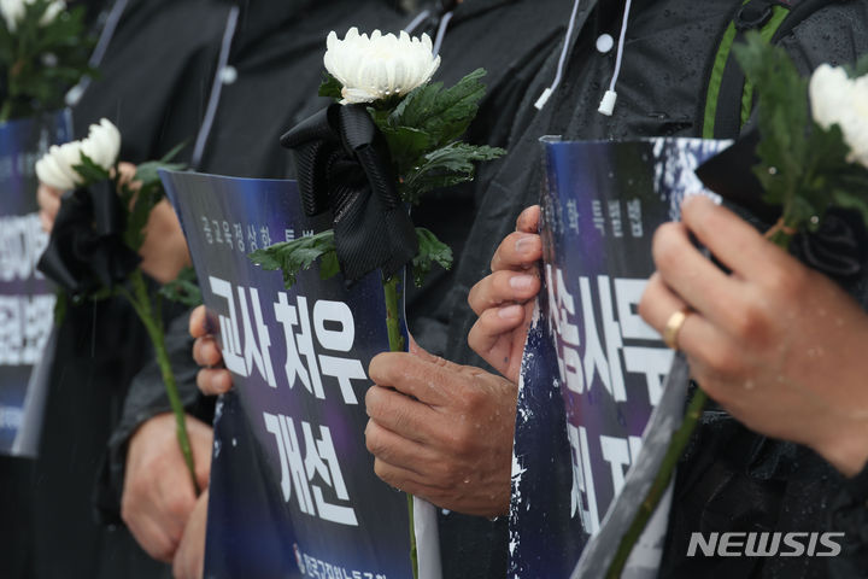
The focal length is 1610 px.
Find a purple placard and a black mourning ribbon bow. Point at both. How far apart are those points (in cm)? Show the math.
Purple placard: pixel (593, 341), depth ≈ 91.3 cm
Black mourning ribbon bow: pixel (353, 189), depth ≈ 98.8 cm
Gap in the image plane ≈ 16.6 cm
Depth gap = 98.8 − 91.3 = 7.5 cm
Distance = √(gap in the image plane² + depth gap²) = √(16.6² + 7.5²) = 18.2 cm
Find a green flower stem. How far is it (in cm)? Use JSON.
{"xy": [164, 363], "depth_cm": 131.1}
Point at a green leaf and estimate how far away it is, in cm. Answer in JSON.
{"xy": [779, 123], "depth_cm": 82.2}
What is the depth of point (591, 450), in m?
0.933
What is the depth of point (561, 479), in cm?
98.2
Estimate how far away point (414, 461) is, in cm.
103.0
